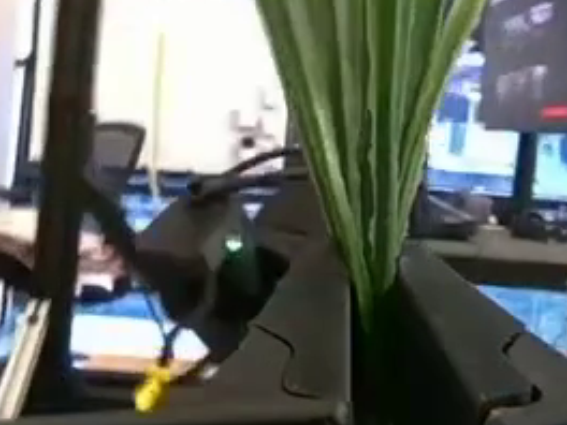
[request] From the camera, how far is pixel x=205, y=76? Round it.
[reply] 3.30 meters
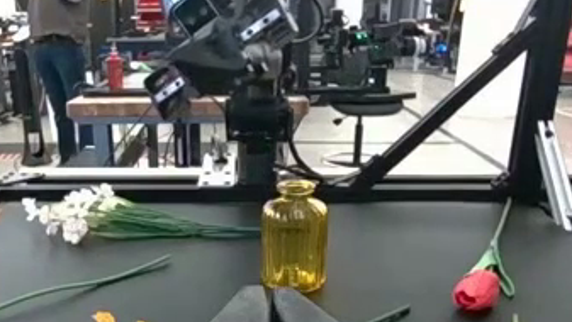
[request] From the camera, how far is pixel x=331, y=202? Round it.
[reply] 0.77 meters
